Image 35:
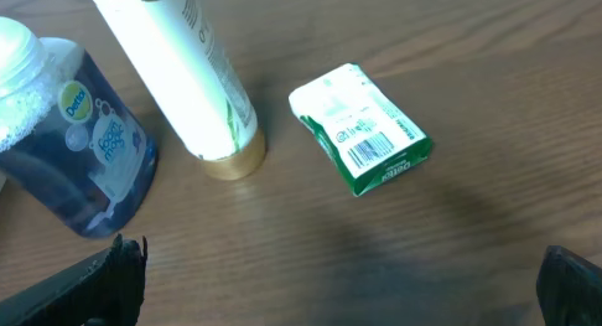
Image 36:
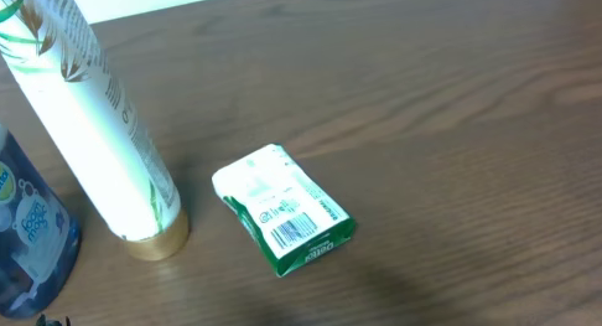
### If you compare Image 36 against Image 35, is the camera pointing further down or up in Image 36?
up

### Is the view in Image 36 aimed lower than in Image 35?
no

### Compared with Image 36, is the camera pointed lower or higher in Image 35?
lower

